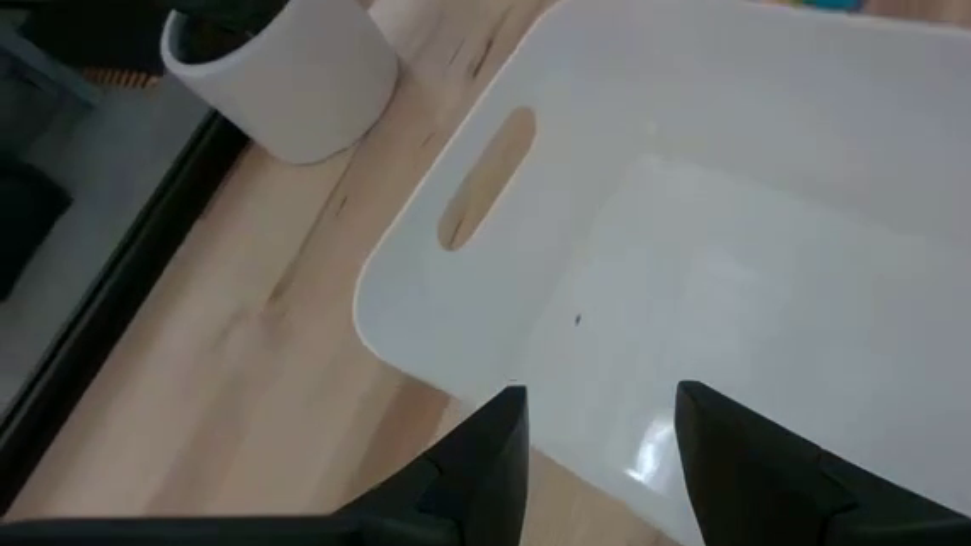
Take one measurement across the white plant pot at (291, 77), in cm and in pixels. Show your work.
Physical size ≈ 10.6 cm
Edges: (195, 92), (397, 72)
Size in pixels = √((397 − 195)² + (92 − 72)²) = 203 px
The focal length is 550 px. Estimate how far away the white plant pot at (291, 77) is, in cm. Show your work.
Depth = focal length × physical size ÷ size in pixels = 550 × 10.6 ÷ 203 = 28.7 cm
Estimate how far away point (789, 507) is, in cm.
6.5
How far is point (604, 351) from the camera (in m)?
0.214
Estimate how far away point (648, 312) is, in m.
0.214
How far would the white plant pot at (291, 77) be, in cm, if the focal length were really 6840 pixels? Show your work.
Depth = focal length × physical size ÷ size in pixels = 6840 × 10.6 ÷ 203 = 357.2 cm
